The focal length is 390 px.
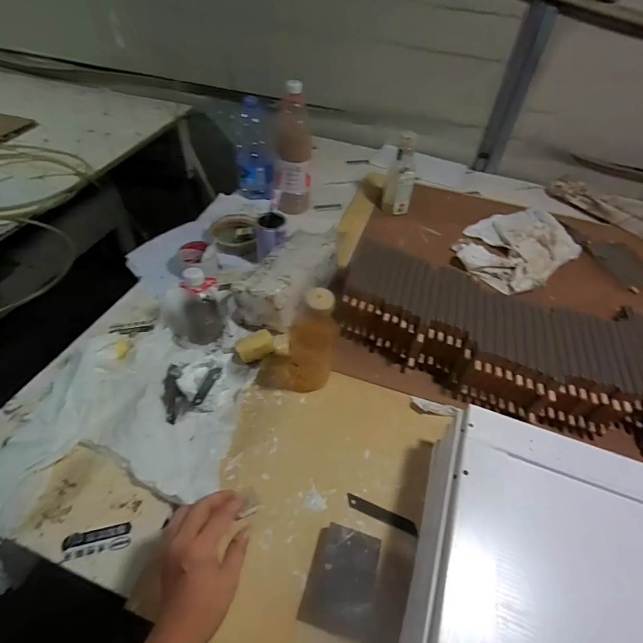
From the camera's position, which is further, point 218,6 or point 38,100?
point 38,100

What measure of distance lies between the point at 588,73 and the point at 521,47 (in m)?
0.20

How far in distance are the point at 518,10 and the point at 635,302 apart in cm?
81.6

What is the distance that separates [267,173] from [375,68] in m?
0.54

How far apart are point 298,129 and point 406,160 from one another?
0.28 metres

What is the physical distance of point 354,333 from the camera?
72.9 centimetres

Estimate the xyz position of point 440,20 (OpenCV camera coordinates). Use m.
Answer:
(0.338, -0.852, 1.113)

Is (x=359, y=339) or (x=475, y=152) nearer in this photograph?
(x=359, y=339)

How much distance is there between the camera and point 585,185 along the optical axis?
4.043 feet

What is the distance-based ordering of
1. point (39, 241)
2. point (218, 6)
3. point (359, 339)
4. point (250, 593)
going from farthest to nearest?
point (39, 241)
point (218, 6)
point (359, 339)
point (250, 593)

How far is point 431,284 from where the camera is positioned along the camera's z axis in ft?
2.41

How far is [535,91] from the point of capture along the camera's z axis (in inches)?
45.07

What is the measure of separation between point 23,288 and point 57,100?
0.72 meters

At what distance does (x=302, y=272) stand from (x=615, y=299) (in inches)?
29.08

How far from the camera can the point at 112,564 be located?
49.4 centimetres

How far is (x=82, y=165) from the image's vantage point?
1.12 meters

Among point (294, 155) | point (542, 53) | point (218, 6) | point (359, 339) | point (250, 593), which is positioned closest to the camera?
point (250, 593)

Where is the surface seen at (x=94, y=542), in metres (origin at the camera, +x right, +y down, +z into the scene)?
(-0.293, 0.286, 0.508)

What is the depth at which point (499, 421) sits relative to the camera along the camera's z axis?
489 millimetres

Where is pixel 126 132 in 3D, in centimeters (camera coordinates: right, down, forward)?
(-66.7, -64.6, 134.5)

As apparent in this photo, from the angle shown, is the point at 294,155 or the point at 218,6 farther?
the point at 218,6

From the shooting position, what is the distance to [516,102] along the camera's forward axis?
1.18 m

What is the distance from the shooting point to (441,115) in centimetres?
127.7
